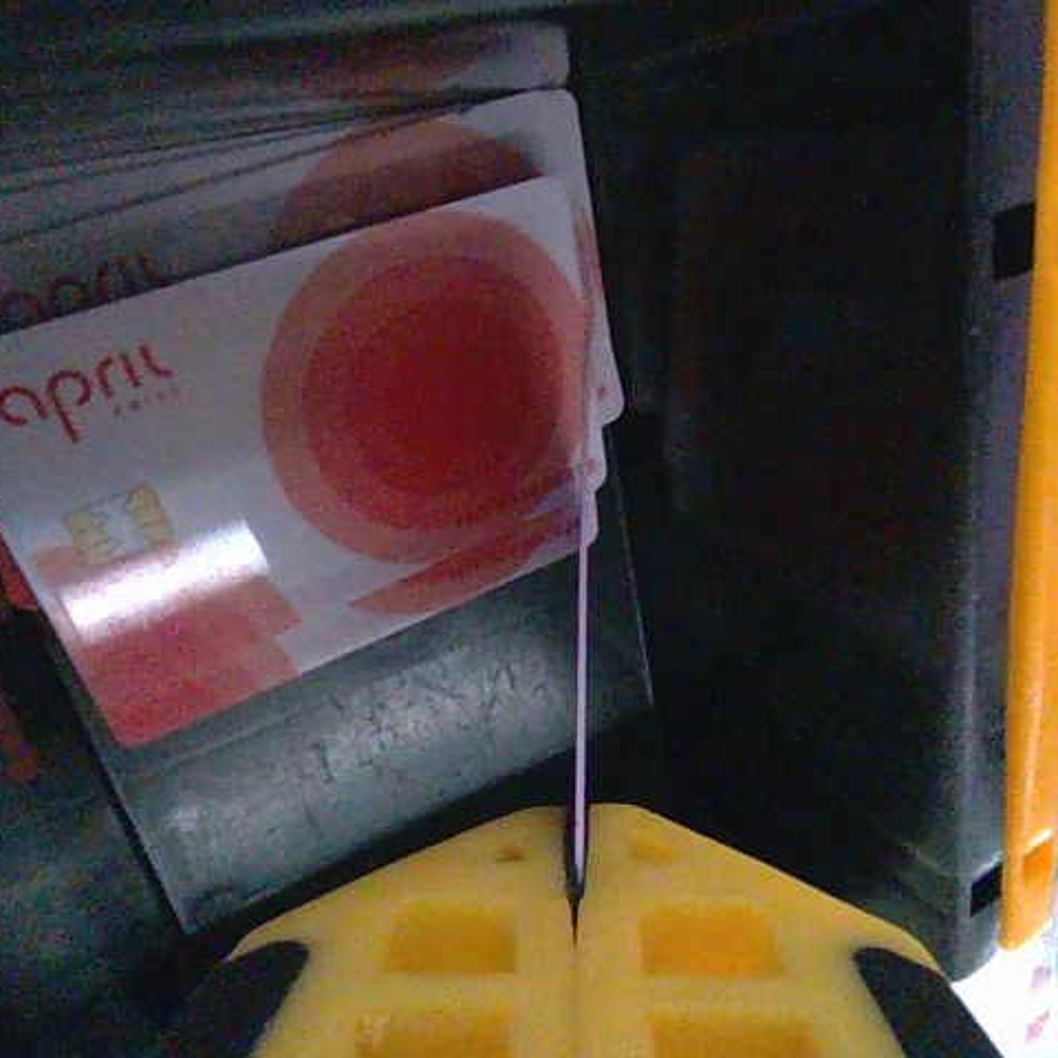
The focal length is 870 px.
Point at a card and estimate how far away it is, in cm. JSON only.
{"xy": [250, 468], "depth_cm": 12.2}
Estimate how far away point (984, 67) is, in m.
0.08
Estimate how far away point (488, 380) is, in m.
0.14
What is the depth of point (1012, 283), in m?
0.09
